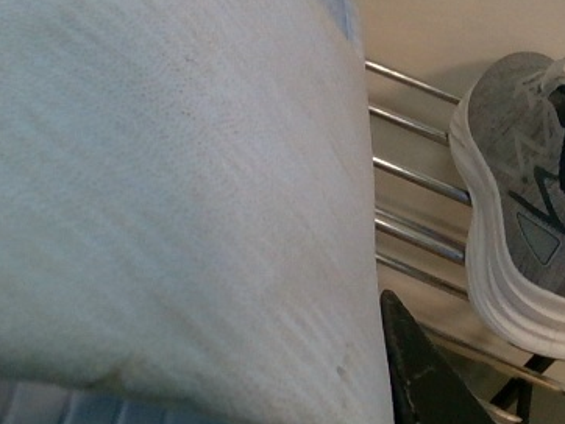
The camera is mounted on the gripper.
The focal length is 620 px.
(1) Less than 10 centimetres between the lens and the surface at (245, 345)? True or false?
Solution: true
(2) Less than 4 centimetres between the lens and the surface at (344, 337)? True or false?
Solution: false
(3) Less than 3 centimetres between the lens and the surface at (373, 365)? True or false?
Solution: false
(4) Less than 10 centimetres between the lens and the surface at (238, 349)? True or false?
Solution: true
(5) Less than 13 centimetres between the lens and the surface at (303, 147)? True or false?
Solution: true
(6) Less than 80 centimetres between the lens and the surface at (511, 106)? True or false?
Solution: true
